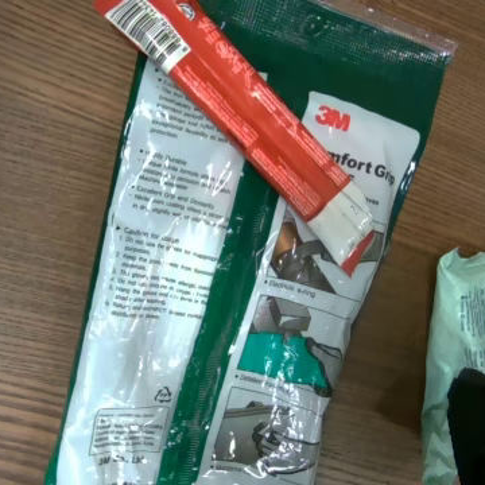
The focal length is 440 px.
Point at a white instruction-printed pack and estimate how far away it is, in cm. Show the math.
Position in the image: (225, 302)
Opposite edges: (106, 223), (370, 284)
Apparent size = sqrt((370 - 106)**2 + (284 - 223)**2) = 271 px
Physical size ~ 12.3 cm
Depth = focal length * physical size / apparent size = 440 * 12.3 / 271 = 20.0 cm
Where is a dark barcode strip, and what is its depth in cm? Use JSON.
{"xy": [147, 34], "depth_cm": 16.9}
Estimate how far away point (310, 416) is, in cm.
20.9
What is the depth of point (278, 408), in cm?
20.9
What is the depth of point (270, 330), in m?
0.204
